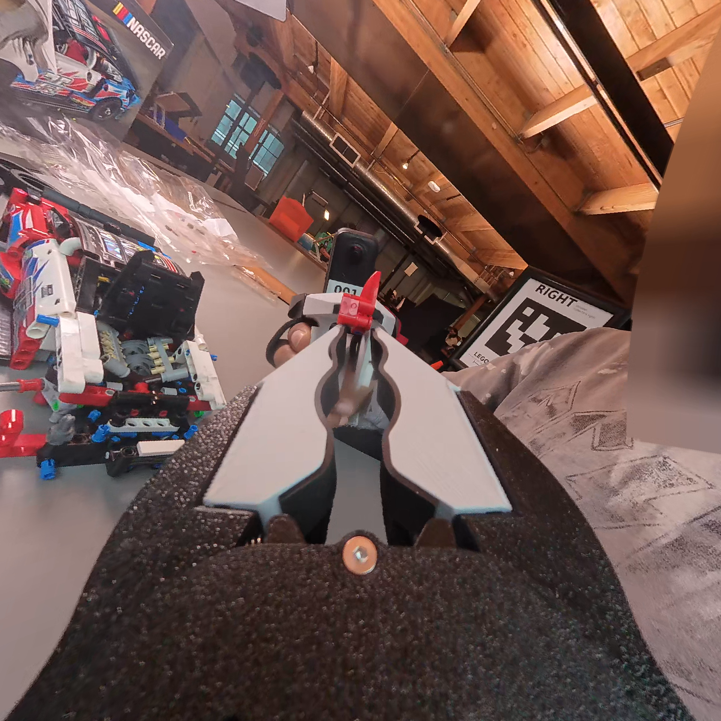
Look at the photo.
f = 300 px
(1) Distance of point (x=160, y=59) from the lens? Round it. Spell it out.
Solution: Fifty-one centimetres
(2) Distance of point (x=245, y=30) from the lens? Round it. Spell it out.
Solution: Four hundred forty-two centimetres
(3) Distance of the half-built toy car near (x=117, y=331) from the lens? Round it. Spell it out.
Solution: Twenty-one centimetres
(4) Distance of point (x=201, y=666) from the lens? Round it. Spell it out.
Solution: Four centimetres
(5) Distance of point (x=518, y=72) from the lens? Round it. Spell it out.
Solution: Three hundred fifteen centimetres
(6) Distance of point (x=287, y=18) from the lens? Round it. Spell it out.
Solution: Four hundred fifty-one centimetres
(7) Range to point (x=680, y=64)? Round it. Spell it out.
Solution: Two hundred twenty-four centimetres
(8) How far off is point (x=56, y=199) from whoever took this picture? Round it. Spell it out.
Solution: Twenty-seven centimetres
